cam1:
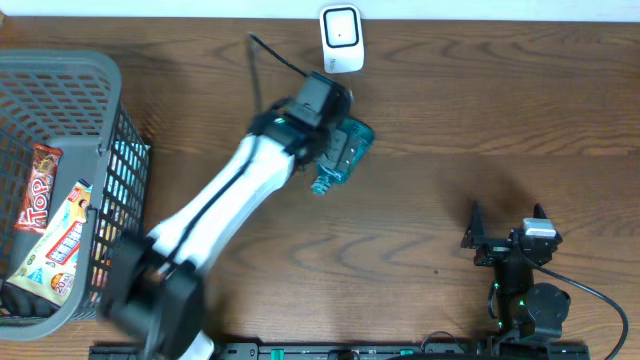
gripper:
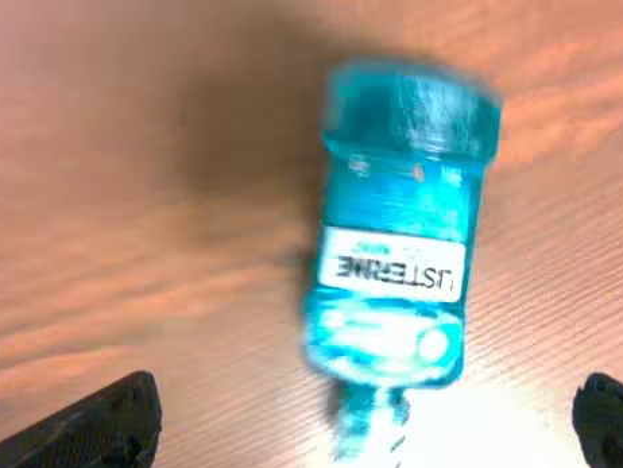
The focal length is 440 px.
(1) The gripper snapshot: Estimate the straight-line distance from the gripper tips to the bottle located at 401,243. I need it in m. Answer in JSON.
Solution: {"value_m": 0.101}
